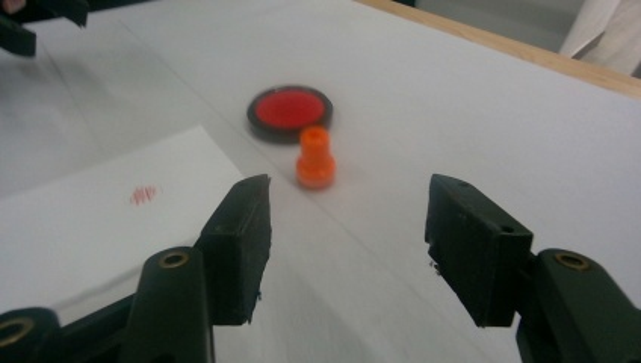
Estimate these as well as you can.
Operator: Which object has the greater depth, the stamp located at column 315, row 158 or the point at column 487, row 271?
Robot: The stamp located at column 315, row 158.
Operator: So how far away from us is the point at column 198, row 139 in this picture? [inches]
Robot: 10.1 in.
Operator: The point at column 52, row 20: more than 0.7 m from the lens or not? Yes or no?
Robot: No.
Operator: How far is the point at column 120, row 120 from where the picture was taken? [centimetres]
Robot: 27.7 cm.
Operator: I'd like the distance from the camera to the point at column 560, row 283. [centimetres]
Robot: 6.0 cm.
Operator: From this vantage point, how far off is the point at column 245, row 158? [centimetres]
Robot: 24.1 cm.
